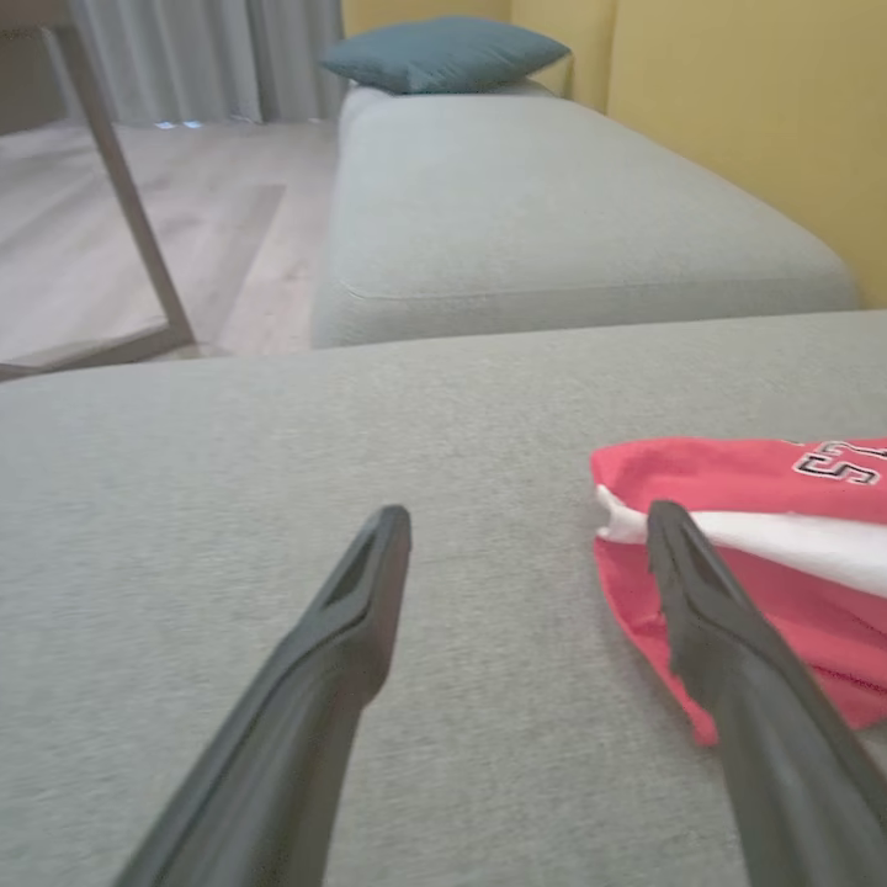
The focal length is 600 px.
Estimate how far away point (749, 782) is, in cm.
6.9
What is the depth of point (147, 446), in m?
0.28
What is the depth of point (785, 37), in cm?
75.6
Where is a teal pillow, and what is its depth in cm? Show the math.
Location: (456, 53)
Endpoints: (327, 54), (566, 54)
Apparent size = 566 - 327 = 239 px
Actual size ≈ 60.9 cm
Depth = focal length × actual size / apparent size = 600 × 60.9 / 239 = 152.9 cm
